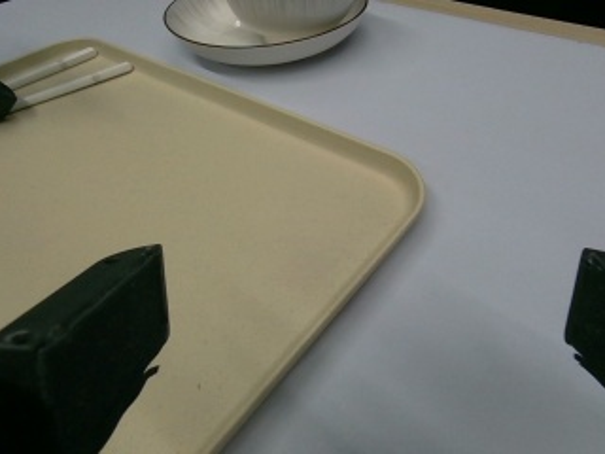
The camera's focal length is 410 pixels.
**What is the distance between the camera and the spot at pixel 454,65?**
Roughly 12.7 in.

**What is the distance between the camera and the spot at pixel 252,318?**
Roughly 7.3 in.

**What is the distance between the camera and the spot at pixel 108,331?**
Roughly 2.8 in.

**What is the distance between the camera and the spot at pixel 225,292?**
Roughly 7.7 in.

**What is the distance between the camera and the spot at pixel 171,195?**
Roughly 9.6 in.

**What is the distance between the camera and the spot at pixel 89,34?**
Roughly 17.0 in.

